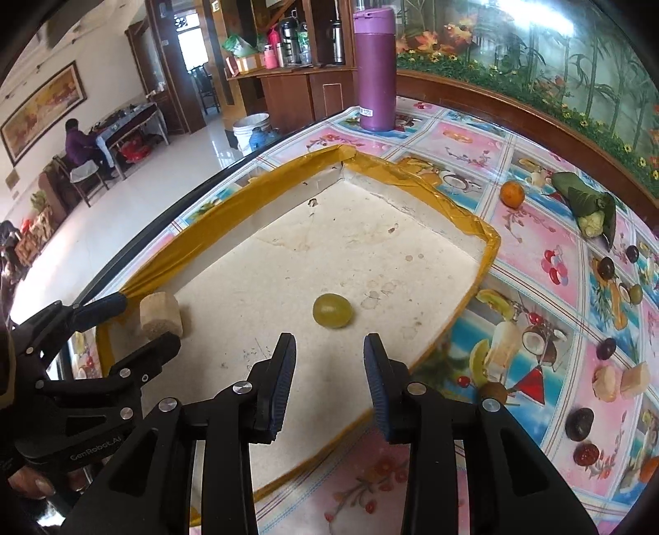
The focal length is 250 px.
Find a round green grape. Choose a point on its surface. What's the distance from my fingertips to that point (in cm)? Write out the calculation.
Where the fingertips would meet: pixel (329, 344), depth ≈ 12.9 cm
Round green grape: pixel (333, 310), depth ≈ 16.4 cm
Ahead = object depth - fingertip depth = 16.4 - 12.9 = 3.5 cm
Right of the fingertips ≈ 0.3 cm
Down from the fingertips ≈ -1.3 cm
Straight-line distance = √(ahead² + right² + down²) = √(3.5² + 0.3² + (-1.3)²) = 3.7 cm
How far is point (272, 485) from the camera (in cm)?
9.0
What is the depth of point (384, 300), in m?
0.18
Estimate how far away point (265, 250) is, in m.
0.22
